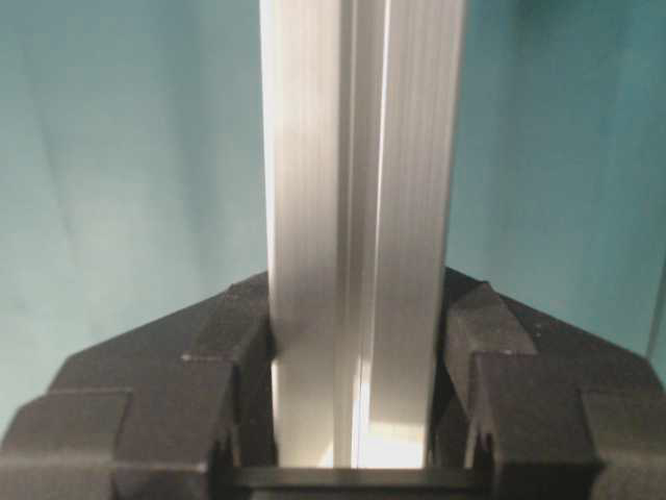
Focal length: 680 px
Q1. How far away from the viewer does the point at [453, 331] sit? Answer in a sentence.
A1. The z-distance from the camera to the point at [453, 331] is 10.9 centimeters.

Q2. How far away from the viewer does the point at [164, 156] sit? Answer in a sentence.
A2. The z-distance from the camera to the point at [164, 156] is 37.0 centimeters.

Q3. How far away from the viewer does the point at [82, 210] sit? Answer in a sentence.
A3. The z-distance from the camera to the point at [82, 210] is 38.8 centimeters.

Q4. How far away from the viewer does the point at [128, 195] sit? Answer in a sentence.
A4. The z-distance from the camera to the point at [128, 195] is 38.1 centimeters.

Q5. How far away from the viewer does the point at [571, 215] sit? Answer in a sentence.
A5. The z-distance from the camera to the point at [571, 215] is 36.2 centimeters.

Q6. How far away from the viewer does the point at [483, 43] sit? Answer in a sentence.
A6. The z-distance from the camera to the point at [483, 43] is 33.1 centimeters.

